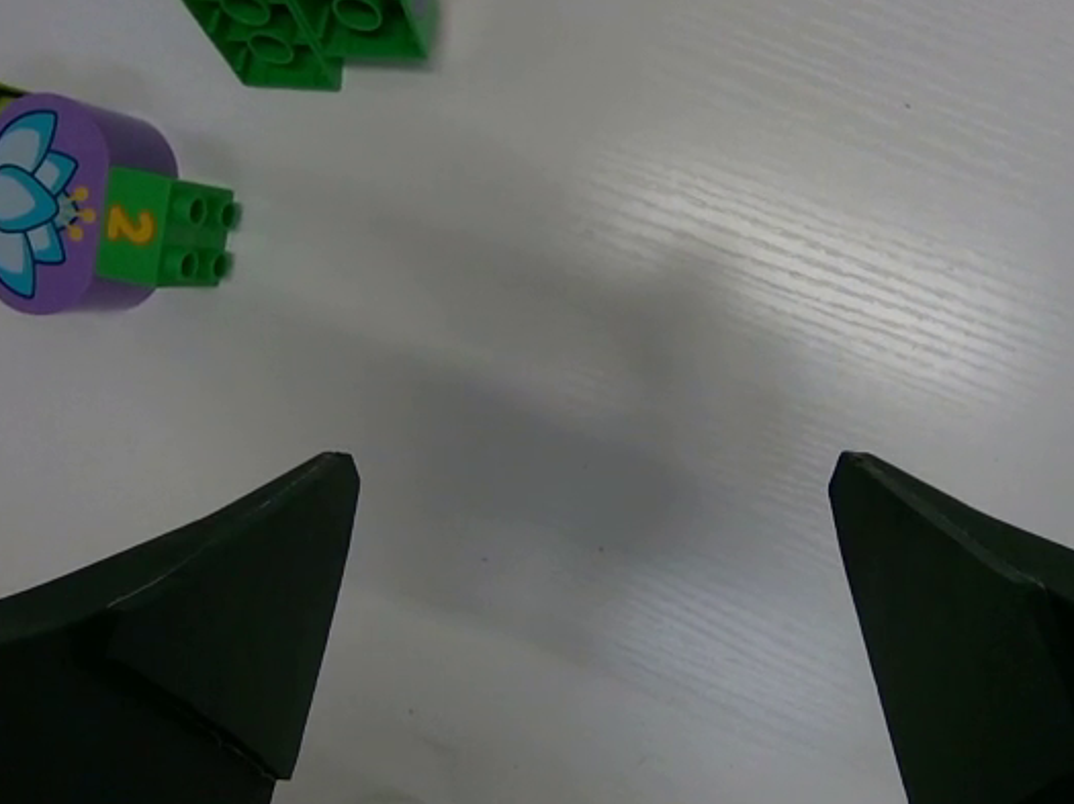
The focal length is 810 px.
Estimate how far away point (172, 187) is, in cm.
22.4
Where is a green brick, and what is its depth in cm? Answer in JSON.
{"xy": [166, 230], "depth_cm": 22.4}
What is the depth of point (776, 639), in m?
0.248
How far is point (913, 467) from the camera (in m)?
0.239
